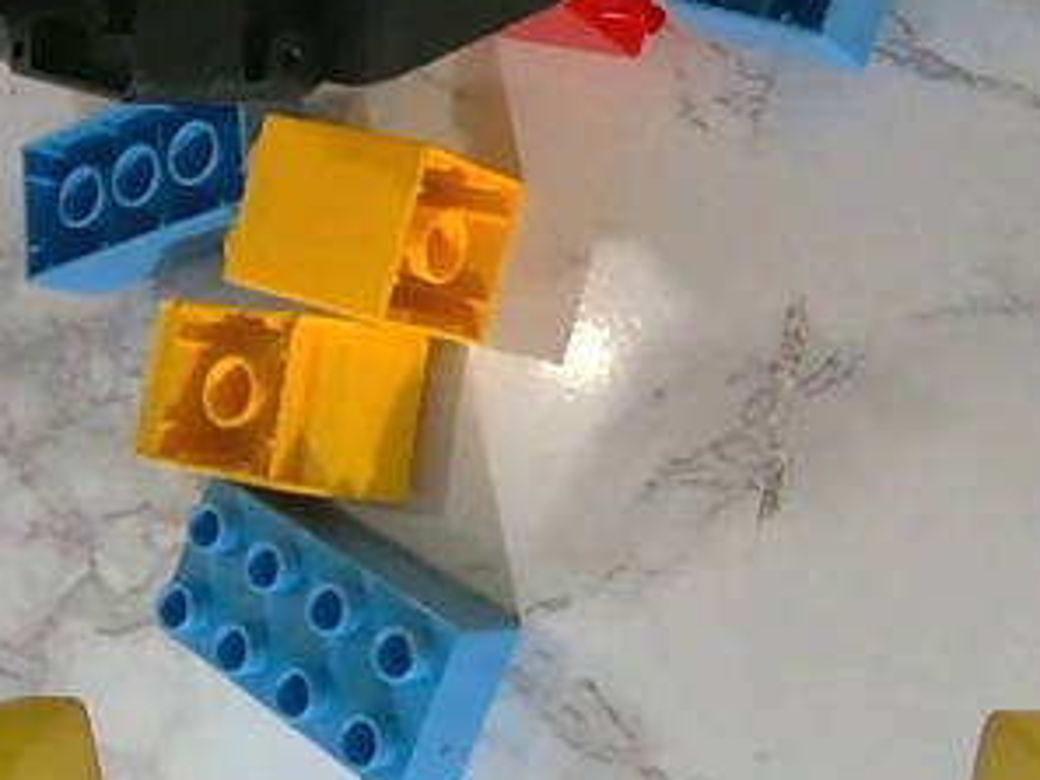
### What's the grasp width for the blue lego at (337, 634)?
36 mm

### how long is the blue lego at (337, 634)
63 mm

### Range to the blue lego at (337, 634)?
232 mm

